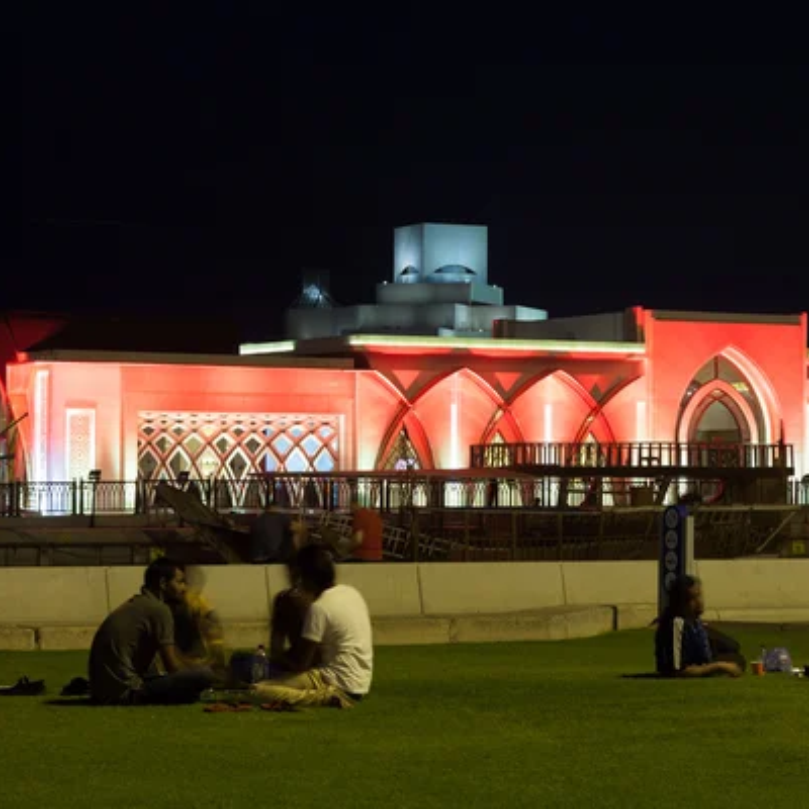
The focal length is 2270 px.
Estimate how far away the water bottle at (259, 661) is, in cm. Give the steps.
Opposite edges: (260, 643), (258, 682)
Physical size ≈ 26.3 cm
Apparent size = √((260 - 258)² + (682 - 643)²) = 39 px
Depth = focal length × physical size / apparent size = 2270 × 26.3 / 39 = 1530.8 cm
